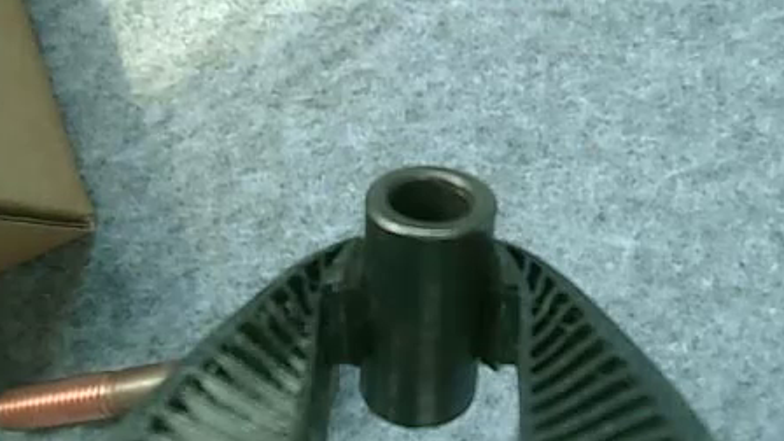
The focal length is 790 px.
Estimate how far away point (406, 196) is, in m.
0.12
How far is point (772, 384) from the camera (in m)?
0.16
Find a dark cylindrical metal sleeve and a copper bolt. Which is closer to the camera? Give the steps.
Dark cylindrical metal sleeve: at (429, 259), depth: about 10.4 cm
Copper bolt: at (98, 396), depth: about 16.6 cm
Comparison: 10.4 < 16.6
Closer to the camera: dark cylindrical metal sleeve
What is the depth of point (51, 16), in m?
0.20
